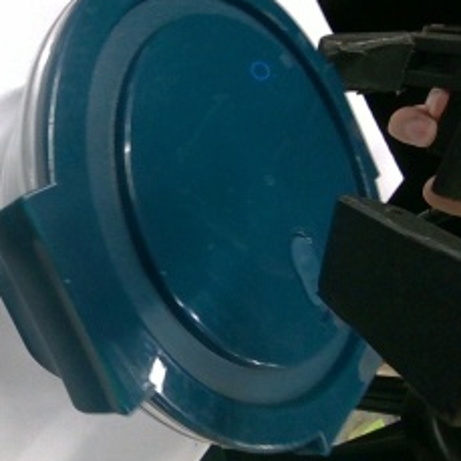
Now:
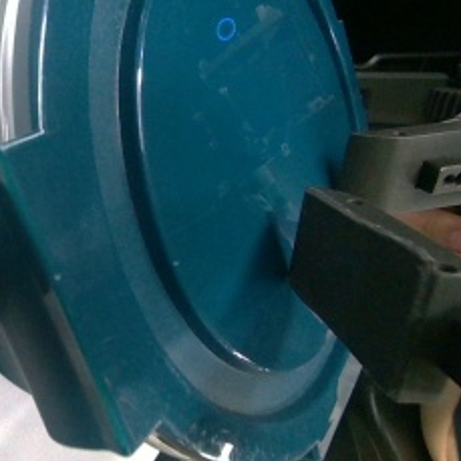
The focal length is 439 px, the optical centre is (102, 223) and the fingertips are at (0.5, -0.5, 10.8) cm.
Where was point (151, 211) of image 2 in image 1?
[142, 238]
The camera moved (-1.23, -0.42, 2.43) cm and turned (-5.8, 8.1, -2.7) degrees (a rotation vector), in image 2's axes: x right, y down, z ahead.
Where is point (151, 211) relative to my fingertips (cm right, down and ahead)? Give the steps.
Match in image 1: (142, 238)
Lens distortion: small
Corrected for the turn = (142, 238) rotated by (5.8, -8.1, 2.7) degrees = (80, 194)
Parallax in x = 80 − 151 = -71 px
Pixels from centre = 80 − 102 = -22 px
Depth = (focal length × move right − pixels from centre × move ahead) / parallax = (439 × (-1.23) − (-22) × 2.43) / (-71) = (-539.97 − (-53.46)) / (-71) = -486.51 / (-71) = 6.9 cm
Right of the camera = (x − centre x) × depth / focal length = (151 − 102) × 6.9 / 439 = 0.8 cm
Down from the camera = (y − centre y) × depth / focal length = (211 − 223) × 6.9 / 439 = -0.2 cm
Offset = (right, down, depth) − fingertips = (0.8, -0.2, 6.9) − (0.5, -0.5, 10.8) = (0.3, 0.3, -3.9) cm
Between the fingers? maybe
